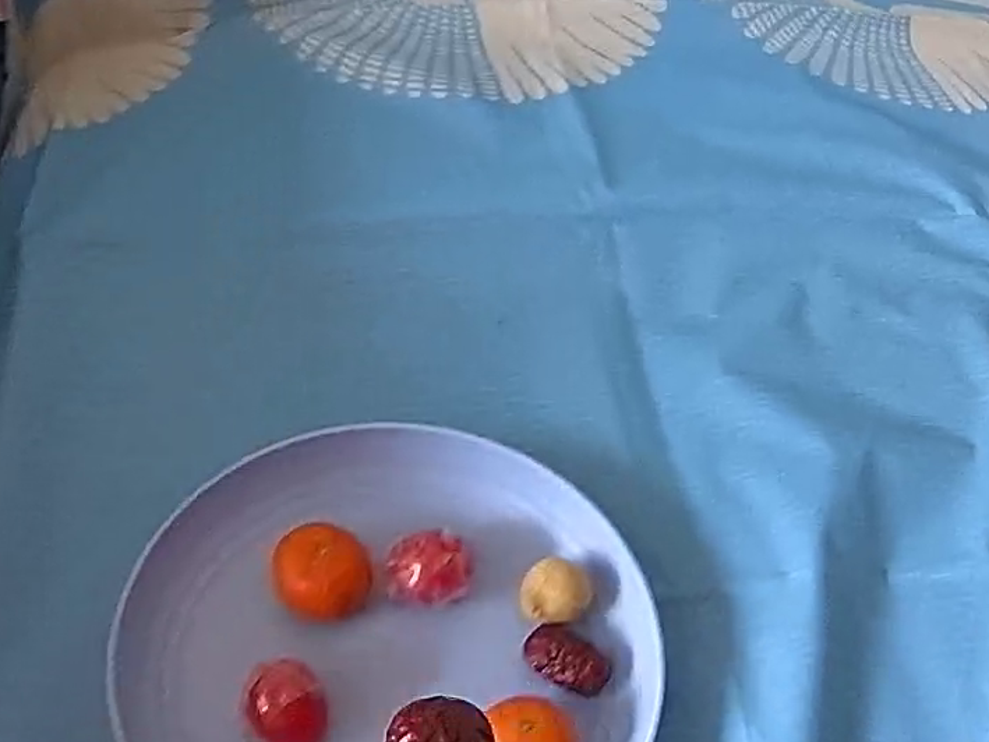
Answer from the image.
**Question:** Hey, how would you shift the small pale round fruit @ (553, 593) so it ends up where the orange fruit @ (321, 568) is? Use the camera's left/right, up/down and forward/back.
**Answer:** 8.5 cm to the left / 0.9 cm up / 0.0 cm forward

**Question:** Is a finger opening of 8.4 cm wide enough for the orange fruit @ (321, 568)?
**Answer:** yes

